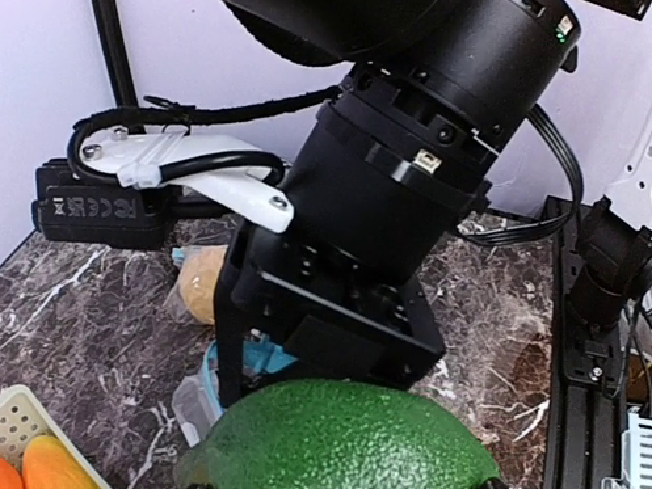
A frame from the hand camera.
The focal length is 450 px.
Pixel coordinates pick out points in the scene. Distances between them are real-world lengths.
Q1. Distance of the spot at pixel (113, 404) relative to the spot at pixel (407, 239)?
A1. roughly 36.8 cm

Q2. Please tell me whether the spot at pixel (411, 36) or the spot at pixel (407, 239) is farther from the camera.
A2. I think the spot at pixel (407, 239).

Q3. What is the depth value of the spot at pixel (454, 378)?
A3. Its depth is about 39.6 cm.

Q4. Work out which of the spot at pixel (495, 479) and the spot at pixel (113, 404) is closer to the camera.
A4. I'd say the spot at pixel (495, 479).

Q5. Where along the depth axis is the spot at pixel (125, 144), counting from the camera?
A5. The depth is 13.5 cm.

